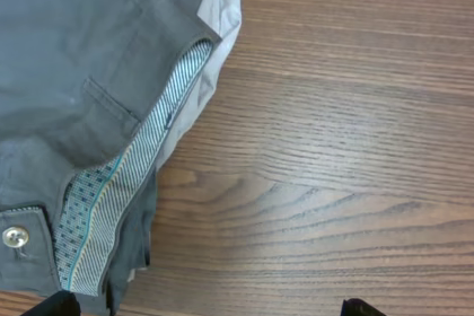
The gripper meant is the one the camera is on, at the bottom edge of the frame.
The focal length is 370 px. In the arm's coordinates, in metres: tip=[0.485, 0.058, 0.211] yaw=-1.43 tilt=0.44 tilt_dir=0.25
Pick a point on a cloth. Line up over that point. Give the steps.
Cloth: at (10, 93)
Going straight down, the gripper lands at: (222, 217)
Offset right in the picture ≈ -0.136 m
Offset up in the picture ≈ 0.087 m
Picture right, in the arm's axes = (cos(yaw), sin(yaw)) = (cos(-1.43), sin(-1.43)) = (0.140, -0.990)
Picture up, in the arm's axes = (-sin(yaw), cos(yaw)) = (0.990, 0.140)
Move = offset right × picture right + offset up × picture up = -0.136 × (0.140, -0.990) + 0.087 × (0.990, 0.140) = (0.067, 0.147) m
Goal = tip + move = (0.485, 0.058) + (0.067, 0.147) = (0.552, 0.205) m
Length of the move = √(0.067² + 0.147²) = 0.162 m
Already lined up (within 0.02 m)? 0.162 ≥ 0.02, so no
